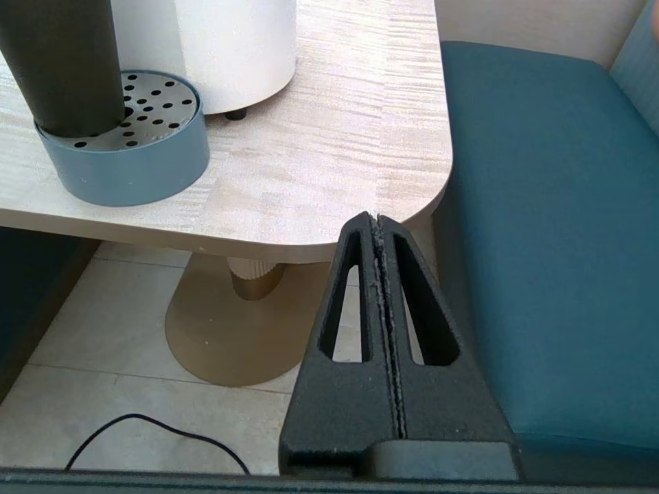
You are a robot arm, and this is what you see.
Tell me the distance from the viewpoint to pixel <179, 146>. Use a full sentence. Pixel <179, 146> lies at roughly 32.9cm from the camera.
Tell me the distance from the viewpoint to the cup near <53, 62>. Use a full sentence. The cup near <53, 62> lies at roughly 27.8cm from the camera.
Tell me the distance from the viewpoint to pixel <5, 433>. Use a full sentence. Pixel <5, 433> lies at roughly 91.5cm from the camera.
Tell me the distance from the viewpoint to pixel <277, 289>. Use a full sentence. Pixel <277, 289> lies at roughly 119.3cm from the camera.
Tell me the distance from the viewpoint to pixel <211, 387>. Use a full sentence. Pixel <211, 387> lies at roughly 100.2cm from the camera.
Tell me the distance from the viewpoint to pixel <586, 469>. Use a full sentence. Pixel <586, 469> lies at roughly 59.8cm from the camera.
